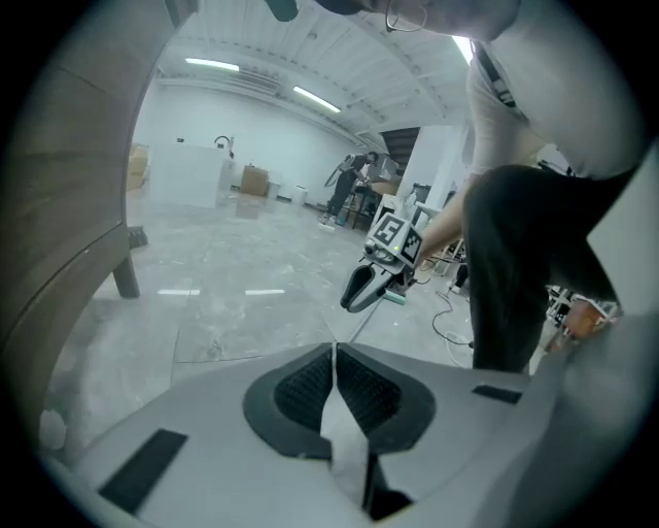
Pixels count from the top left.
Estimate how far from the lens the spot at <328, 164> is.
Approximately 4.54 metres.
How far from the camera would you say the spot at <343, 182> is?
Estimated at 2.79 metres.
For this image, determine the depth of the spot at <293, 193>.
Close to 4.43 metres.
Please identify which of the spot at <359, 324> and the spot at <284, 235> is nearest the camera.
That's the spot at <359, 324>.
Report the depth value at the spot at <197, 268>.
Estimated at 0.47 metres.
